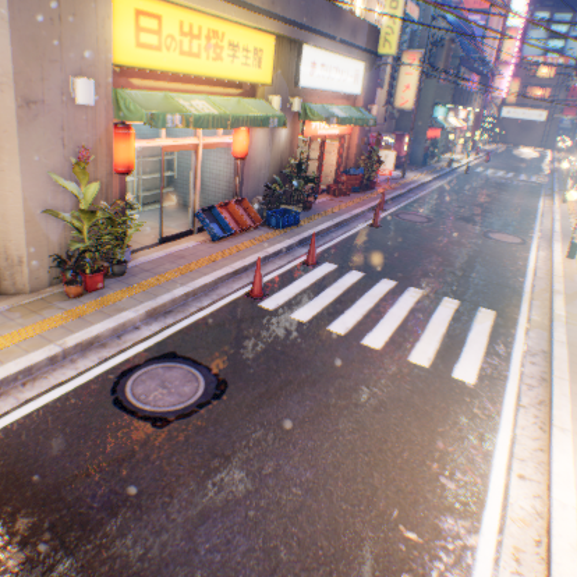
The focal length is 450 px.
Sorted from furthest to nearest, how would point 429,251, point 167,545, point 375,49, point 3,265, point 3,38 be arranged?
point 375,49, point 429,251, point 3,265, point 3,38, point 167,545

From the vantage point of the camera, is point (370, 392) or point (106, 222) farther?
point (106, 222)

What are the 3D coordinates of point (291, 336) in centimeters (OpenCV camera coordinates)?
(7, 79, 795)

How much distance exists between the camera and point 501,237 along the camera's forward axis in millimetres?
15488

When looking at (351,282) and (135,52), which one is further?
(351,282)

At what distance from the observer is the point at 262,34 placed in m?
11.3

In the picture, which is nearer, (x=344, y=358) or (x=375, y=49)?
(x=344, y=358)

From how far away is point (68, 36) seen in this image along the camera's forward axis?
6.87 metres

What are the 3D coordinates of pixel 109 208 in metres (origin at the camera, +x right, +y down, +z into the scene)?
(-3.36, -1.54, 8.25)

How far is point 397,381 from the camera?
7080 millimetres

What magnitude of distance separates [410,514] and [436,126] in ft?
94.0

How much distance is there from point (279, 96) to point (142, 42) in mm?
5019

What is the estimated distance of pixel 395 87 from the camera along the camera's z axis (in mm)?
25570

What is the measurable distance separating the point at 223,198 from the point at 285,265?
3798 mm

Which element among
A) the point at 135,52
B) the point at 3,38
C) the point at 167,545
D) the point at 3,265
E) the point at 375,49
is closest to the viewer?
the point at 167,545

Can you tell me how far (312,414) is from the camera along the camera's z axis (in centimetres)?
619

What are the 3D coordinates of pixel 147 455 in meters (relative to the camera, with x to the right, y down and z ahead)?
(-1.59, 1.83, 5.29)

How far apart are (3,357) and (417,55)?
25.9m

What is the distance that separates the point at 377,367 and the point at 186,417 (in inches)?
123

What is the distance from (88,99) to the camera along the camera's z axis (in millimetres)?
7098

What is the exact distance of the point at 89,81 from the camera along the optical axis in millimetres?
7001

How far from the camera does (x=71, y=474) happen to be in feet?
16.3

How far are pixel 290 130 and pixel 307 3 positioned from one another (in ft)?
12.5
